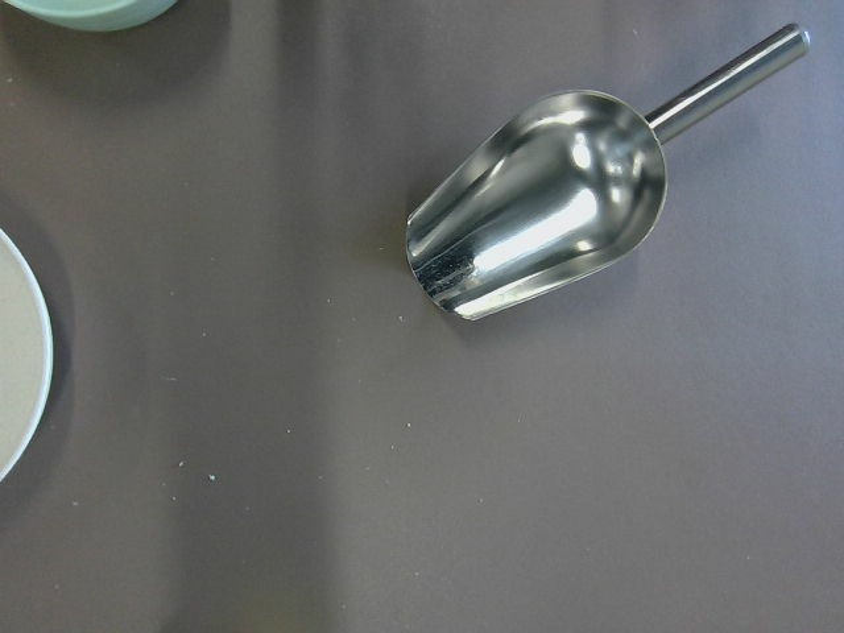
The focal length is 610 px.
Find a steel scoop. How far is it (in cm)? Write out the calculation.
Location: (561, 191)
Endpoints: (424, 287), (798, 28)
Apparent span = √((798 − 424)² + (287 − 28)²) = 455 px
Real span ≈ 24.3 cm
Distance from the camera = focal length × real span / apparent span = 610 × 24.3 / 455 = 32.6 cm
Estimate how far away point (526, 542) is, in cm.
36.0
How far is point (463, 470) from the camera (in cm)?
36.0
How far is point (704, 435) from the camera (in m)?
0.365
